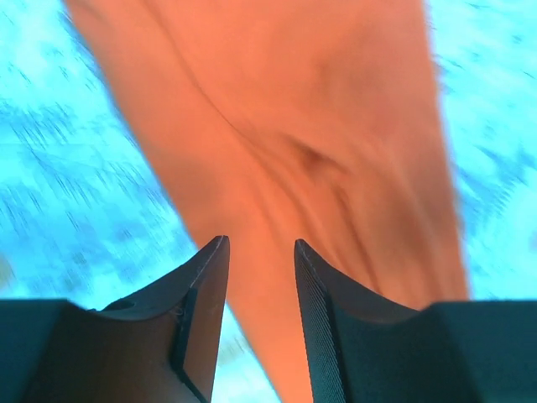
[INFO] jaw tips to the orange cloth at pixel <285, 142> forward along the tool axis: 95 mm
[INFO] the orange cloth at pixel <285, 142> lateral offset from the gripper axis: right: 17 mm
